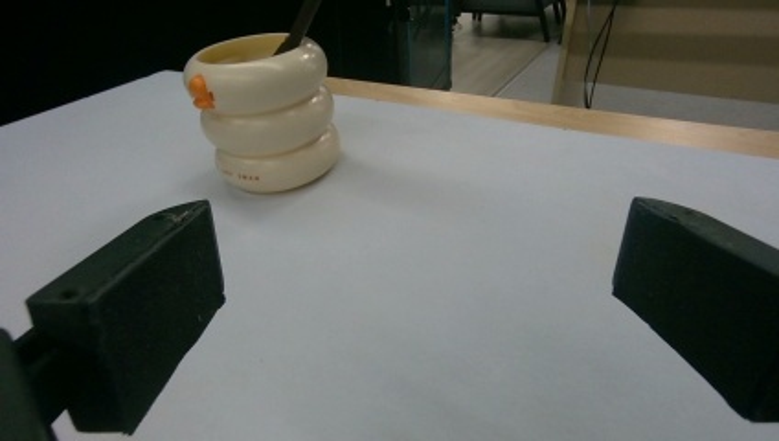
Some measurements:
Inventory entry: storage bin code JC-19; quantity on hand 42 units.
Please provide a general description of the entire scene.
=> A cream-coloured container made of stacked rounded rings stands on a white surface, with a dark, slender object protruding from its opening. Two dark gripper jaws extend into the foreground from either side. A dark area, a section of floor and some furniture legs are visible in the background.
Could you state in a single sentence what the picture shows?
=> The picture shows a cream-coloured, ringed container on a white surface, viewed between the two dark jaws of a gripper.
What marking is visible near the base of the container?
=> There is a line of small, reddish-brown lettering near its base.
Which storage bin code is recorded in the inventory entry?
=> The recorded storage bin code is JC-19.
What's the minimum gripper opening that fits around the cream holder at (x=269, y=111)?
=> It measures about 9.8 centimetres.
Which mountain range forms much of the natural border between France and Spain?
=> The Pyrenees
